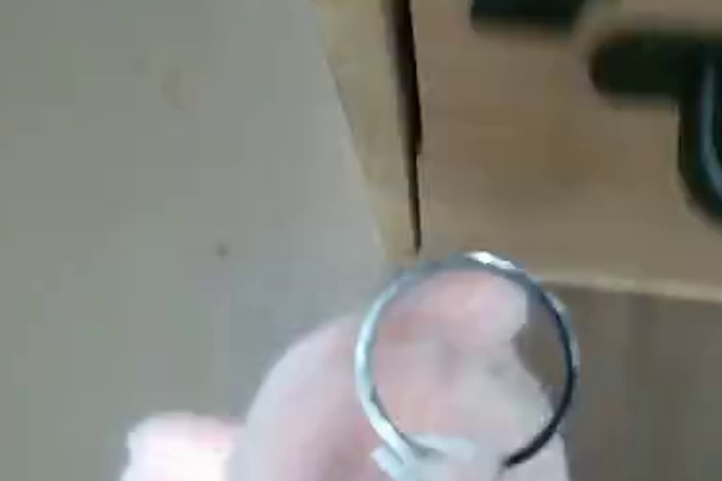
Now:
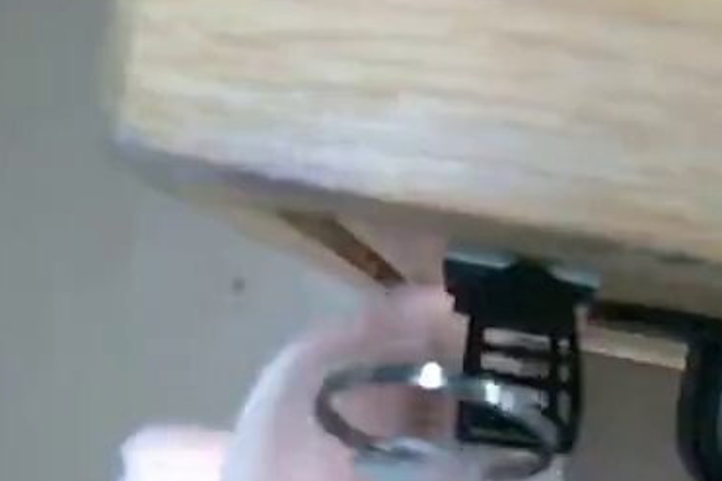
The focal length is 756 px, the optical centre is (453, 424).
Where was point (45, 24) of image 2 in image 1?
[20, 19]
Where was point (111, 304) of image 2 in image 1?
[98, 279]
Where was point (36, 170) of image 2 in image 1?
[16, 156]
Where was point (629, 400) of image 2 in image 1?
[607, 329]
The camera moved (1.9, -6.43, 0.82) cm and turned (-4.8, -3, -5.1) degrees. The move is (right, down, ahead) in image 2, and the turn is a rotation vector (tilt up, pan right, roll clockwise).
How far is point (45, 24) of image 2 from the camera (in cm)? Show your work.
Match in image 1: (20, 19)
Lens distortion: small
Corrected for the turn = (20, 19) rotated by (4.8, 3, 5.1) degrees = (91, -91)
Shift in y = -91 - 24 = -115 px
Pixels from centre = -91 - 424 = -515 px
Depth = (focal length * move down - pixels from centre * move ahead) / shift = (756 * (-6.43) - (-515) * 0.82) / (-115) = (-4861.08 - (-422.3)) / (-115) = -4438.78 / (-115) = 38.6 cm
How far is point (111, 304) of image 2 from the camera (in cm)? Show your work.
Match in image 1: (98, 279)
Lens distortion: small
Corrected for the turn = (98, 279) rotated by (4.8, 3, 5.1) degrees = (155, 187)
Shift in y = 187 - 304 = -117 px
Pixels from centre = 187 - 424 = -237 px
Depth = (focal length * move down - pixels from centre * move ahead) / shift = (756 * (-6.43) - (-237) * 0.82) / (-117) = (-4861.08 - (-194.34)) / (-117) = -4666.74 / (-117) = 39.9 cm
